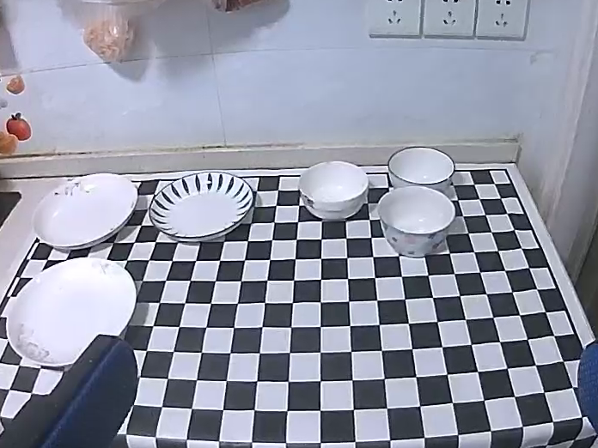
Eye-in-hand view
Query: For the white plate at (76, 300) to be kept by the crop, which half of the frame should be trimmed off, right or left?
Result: right
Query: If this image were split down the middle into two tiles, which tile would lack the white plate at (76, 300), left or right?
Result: right
